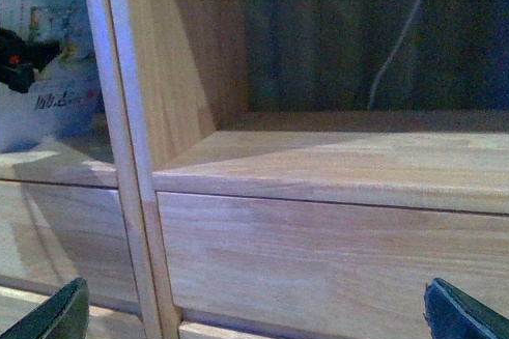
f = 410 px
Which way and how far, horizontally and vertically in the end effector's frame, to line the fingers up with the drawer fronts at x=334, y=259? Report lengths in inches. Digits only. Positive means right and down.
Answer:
(3.4, 5.8)
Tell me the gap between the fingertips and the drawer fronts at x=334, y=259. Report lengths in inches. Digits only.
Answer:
10.3
